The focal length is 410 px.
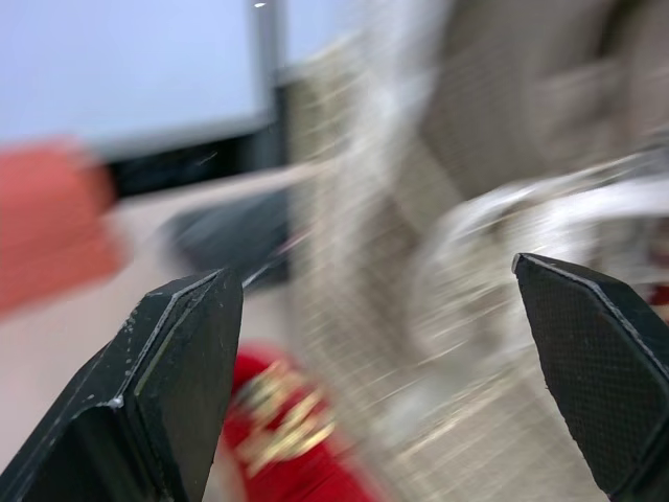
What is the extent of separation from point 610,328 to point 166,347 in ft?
0.235

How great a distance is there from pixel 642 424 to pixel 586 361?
0.048ft

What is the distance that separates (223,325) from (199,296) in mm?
13

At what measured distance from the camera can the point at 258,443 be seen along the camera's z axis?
23.8 centimetres

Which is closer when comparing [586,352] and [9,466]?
[9,466]

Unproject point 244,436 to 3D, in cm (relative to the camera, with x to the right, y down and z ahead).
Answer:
(-5.6, 11.2, 24.2)

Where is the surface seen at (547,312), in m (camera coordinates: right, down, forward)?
(0.046, 0.014, 0.090)

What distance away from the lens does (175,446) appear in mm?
62

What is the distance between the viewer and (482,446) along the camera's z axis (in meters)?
0.247

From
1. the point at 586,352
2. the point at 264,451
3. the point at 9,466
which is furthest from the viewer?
the point at 264,451

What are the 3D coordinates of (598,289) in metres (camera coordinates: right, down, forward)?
(0.046, 0.007, 0.073)

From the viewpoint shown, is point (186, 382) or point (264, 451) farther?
point (264, 451)

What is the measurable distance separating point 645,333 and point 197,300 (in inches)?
2.92

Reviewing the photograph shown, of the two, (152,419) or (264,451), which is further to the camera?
(264,451)

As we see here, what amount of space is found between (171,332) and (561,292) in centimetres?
7.4

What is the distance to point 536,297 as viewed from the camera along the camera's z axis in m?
0.094

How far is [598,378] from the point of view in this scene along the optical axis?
0.071 metres

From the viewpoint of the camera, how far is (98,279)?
0.347 metres

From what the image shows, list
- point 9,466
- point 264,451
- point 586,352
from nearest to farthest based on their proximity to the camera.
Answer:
point 9,466 → point 586,352 → point 264,451

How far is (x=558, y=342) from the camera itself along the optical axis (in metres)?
0.085

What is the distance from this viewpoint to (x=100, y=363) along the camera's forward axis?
0.060 metres

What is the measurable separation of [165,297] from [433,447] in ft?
0.732

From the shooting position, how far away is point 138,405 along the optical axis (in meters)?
0.056
